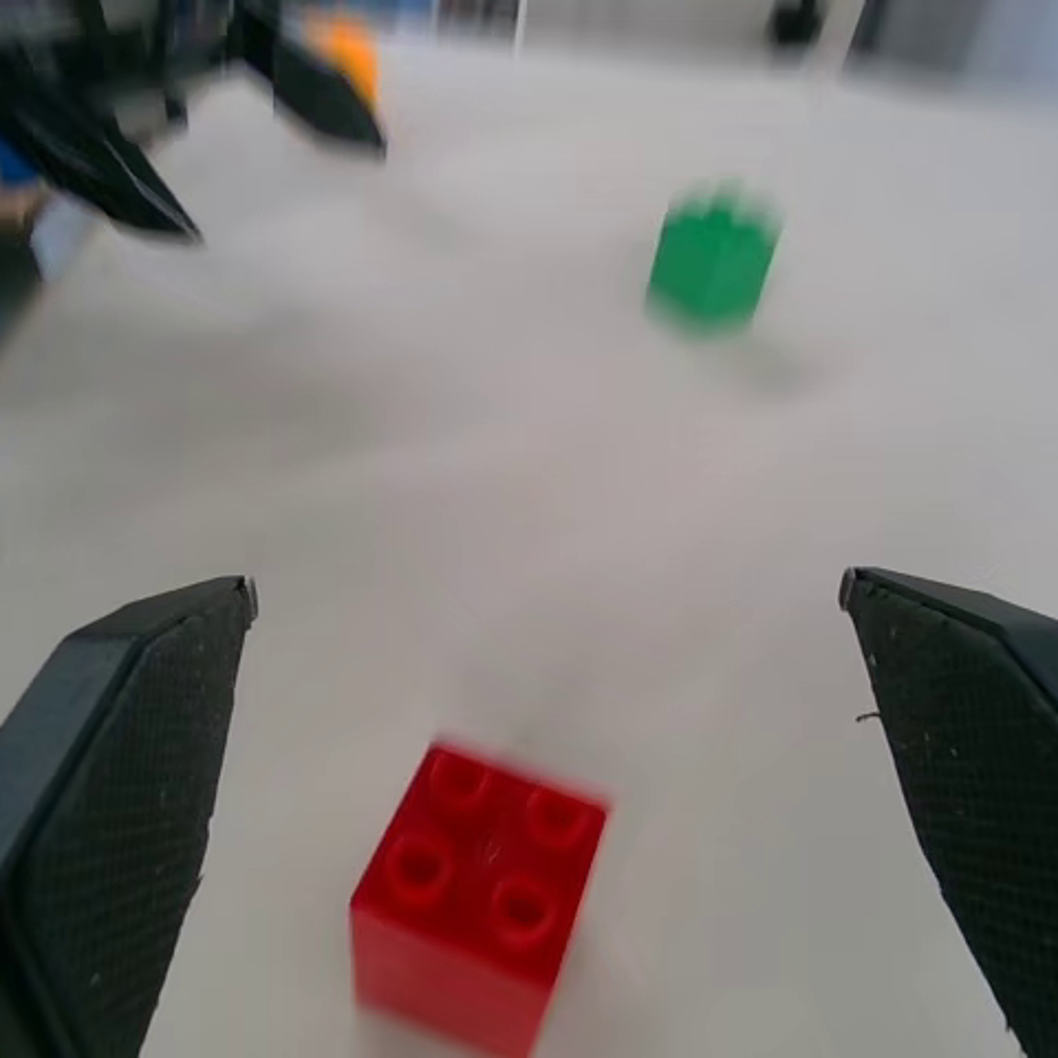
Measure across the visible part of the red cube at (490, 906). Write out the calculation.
Actual size ~ 3.2 cm
Edges: (369, 862), (570, 936)
Size in the image = sqrt((570 - 369)**2 + (936 - 862)**2) = 214 px
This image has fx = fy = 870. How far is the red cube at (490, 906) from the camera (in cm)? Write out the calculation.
Depth = focal length * actual size / size in the image = 870 * 3.2 / 214 = 13.0 cm
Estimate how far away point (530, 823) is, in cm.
13.8
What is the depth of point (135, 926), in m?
0.07
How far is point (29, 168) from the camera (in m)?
0.27
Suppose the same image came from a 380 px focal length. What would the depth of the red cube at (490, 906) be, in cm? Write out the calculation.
Depth = focal length * actual size / size in the image = 380 * 3.2 / 214 = 5.7 cm
